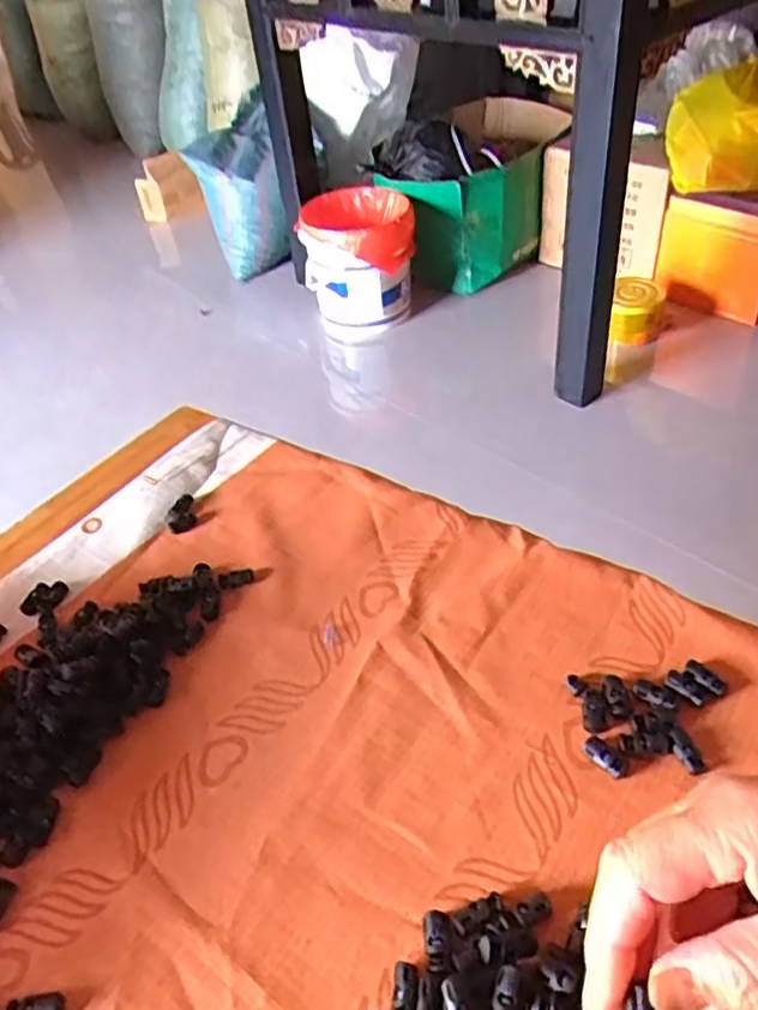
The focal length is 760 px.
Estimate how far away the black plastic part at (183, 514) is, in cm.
66.3
